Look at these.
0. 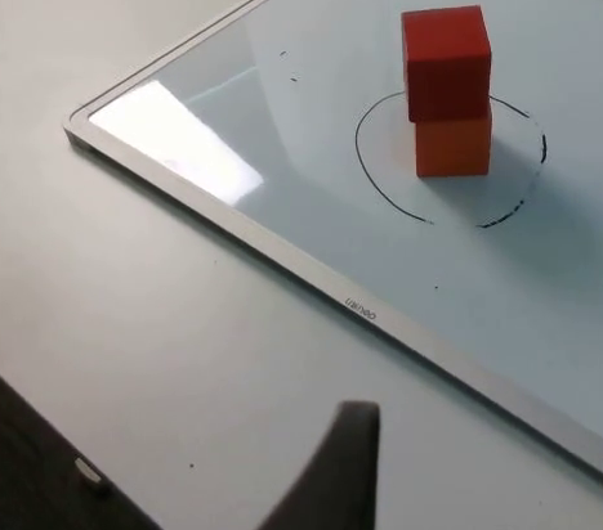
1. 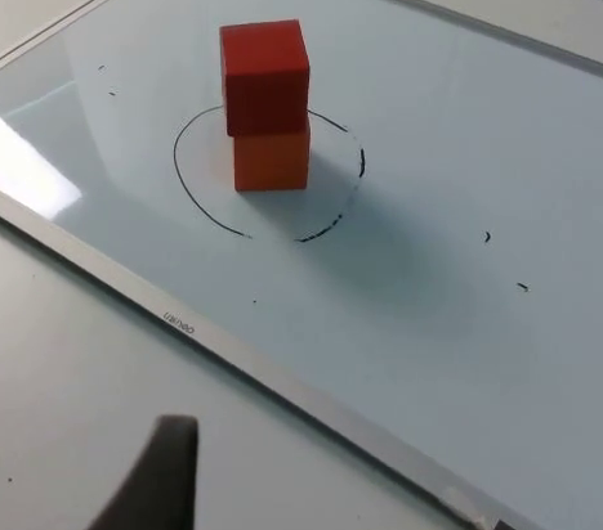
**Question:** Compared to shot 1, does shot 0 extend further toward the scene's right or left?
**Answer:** left

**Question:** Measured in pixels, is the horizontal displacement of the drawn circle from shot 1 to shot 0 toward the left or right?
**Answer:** right

